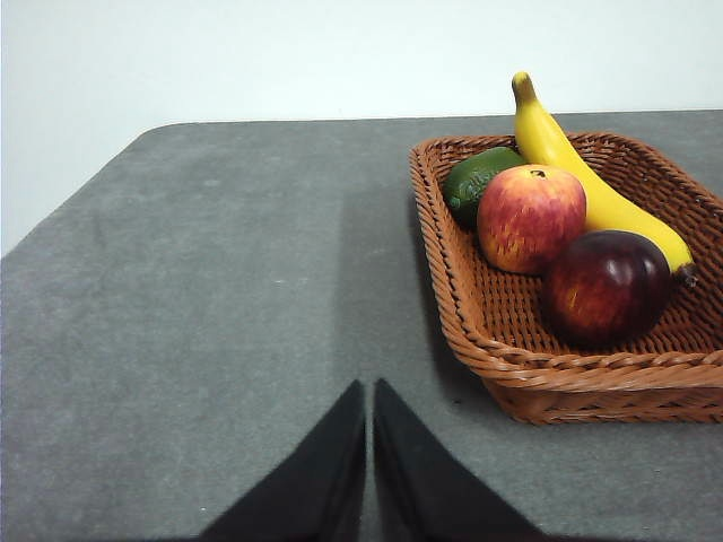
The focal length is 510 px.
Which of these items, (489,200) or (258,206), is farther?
(258,206)

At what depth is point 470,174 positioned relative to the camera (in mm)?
385

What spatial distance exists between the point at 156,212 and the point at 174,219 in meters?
0.02

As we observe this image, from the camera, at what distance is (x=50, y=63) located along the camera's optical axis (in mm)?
655

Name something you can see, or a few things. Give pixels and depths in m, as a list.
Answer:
- red-orange fruit (530, 218): 0.319 m
- wicker basket (475, 328): 0.229 m
- plum (607, 288): 0.260 m

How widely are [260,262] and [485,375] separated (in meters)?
0.23

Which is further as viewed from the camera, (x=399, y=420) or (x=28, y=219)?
(x=28, y=219)

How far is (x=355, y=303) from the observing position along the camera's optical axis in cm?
34.7

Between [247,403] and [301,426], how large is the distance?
0.110 feet

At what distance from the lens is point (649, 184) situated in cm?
39.2

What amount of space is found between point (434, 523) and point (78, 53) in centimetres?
75.9

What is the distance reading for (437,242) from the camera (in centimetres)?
29.7

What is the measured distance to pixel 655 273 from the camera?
261 millimetres

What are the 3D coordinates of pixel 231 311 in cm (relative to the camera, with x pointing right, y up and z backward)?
(-9.3, -2.6, -34.1)

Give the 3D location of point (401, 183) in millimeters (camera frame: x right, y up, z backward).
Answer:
(32, 89, -516)

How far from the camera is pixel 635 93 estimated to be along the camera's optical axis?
0.70 m

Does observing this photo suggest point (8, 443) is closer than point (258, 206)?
Yes

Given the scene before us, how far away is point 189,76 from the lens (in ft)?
2.19
